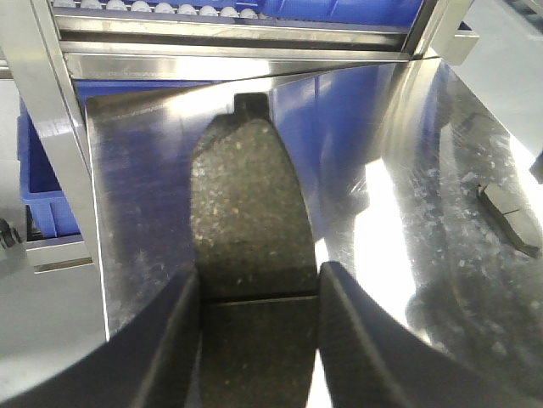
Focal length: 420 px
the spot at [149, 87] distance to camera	24.9 inches.
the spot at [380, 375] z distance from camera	2.7 inches.
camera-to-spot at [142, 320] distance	3.4 inches.
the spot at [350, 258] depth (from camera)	18.7 inches.
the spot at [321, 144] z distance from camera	23.1 inches.
